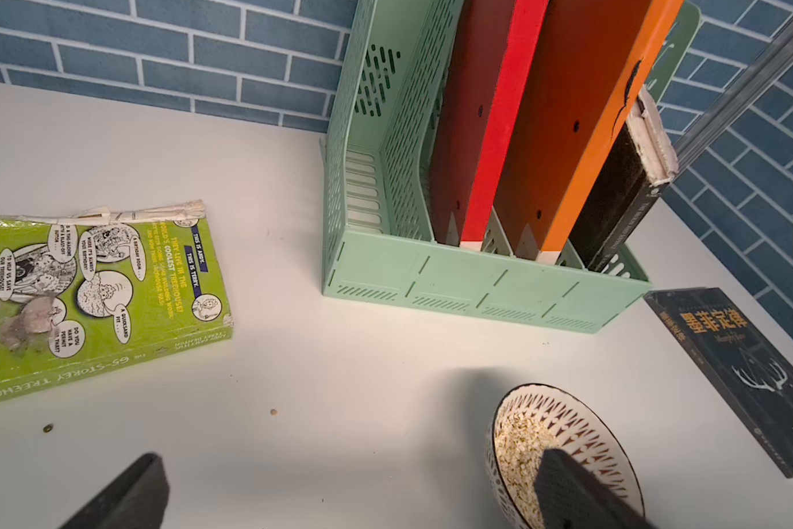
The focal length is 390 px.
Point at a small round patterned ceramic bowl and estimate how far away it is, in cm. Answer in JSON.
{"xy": [542, 418], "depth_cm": 31.2}
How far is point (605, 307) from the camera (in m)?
0.41
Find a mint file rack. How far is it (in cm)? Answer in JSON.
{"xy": [385, 264], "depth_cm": 35.3}
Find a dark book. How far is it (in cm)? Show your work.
Position in the image: (638, 173)
Endpoints: (590, 269), (662, 124)
Span in the image = sqrt((662 - 590)**2 + (269 - 124)**2) = 162 px
True span ~ 13.5 cm
Depth = focal length * true span / span in the image = 390 * 13.5 / 162 = 32.5 cm
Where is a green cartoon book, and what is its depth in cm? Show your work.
Position in the image: (48, 301)
Endpoints: (27, 217), (71, 380)
Span in the image = sqrt((71 - 27)**2 + (380 - 217)**2) = 169 px
True span ~ 13.0 cm
Depth = focal length * true span / span in the image = 390 * 13.0 / 169 = 30.0 cm
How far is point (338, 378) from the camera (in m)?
0.33
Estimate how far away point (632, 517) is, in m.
0.07
